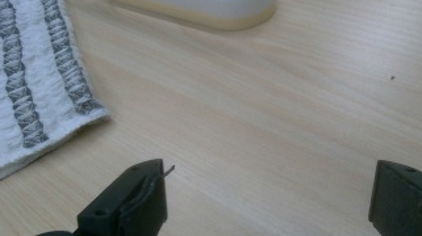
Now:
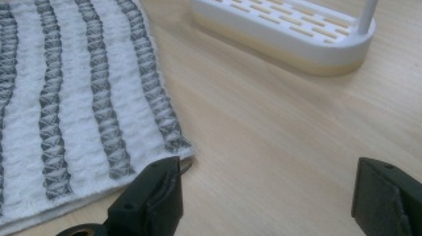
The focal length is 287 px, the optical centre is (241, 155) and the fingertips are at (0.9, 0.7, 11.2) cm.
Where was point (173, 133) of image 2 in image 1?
[84, 97]
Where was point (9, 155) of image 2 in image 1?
out of view
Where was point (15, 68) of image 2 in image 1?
out of view
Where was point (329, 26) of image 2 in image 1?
out of view
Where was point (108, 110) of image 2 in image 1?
[22, 89]
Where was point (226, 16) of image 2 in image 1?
out of view
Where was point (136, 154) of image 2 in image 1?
[48, 121]
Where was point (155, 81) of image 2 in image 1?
[69, 55]
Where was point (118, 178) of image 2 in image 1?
[33, 147]
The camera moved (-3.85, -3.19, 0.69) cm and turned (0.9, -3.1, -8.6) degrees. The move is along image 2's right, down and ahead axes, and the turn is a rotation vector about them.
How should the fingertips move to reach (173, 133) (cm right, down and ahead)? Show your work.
Same point in image 1: (84, 97)
Lens distortion: small
Corrected for the turn = (84, 97) rotated by (-0.9, 3.1, 8.6) degrees = (114, 82)
Parallax in x = 114 − 173 = -59 px
Pixels from centre = 114 − 241 = -127 px
Depth = (focal length × move right − pixels from centre × move ahead) ÷ parallax = (287 × (-3.85) − (-127) × 0.69) ÷ (-59) = (-1104.95 − (-87.63)) ÷ (-59) = -1017.32 ÷ (-59) = 17.2 cm
Right of the camera = (x − centre x) × depth ÷ focal length = (173 − 241) × 17.2 ÷ 287 = -4.1 cm
Down from the camera = (y − centre y) × depth ÷ focal length = (133 − 155) × 17.2 ÷ 287 = -1.3 cm
Offset = (right, down, depth) − fingertips = (-4.1, -1.3, 17.2) − (0.9, 0.7, 11.2) = (-5.0, -2.0, 6.0) cm
If I closed now, would that point be between the fingertips? no
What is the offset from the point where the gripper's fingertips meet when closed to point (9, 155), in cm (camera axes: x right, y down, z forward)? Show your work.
Same point in image 1: out of view, so can't triangulate
Depth ≈ 17.4 cm
Right of the camera = (x − centre x) × depth ÷ focal length = (9 − 241) × 17.4 ÷ 287 = -14.1 cm
Down from the camera = (y − centre y) × depth ÷ focal length = (155 − 155) × 17.4 ÷ 287 = 0.0 cm
Offset = (right, down, depth) − fingertips = (-14.1, 0.0, 17.4) − (0.9, 0.7, 11.2) = (-15.0, -0.7, 6.2) cm
If I closed now, would that point be between the fingertips? no
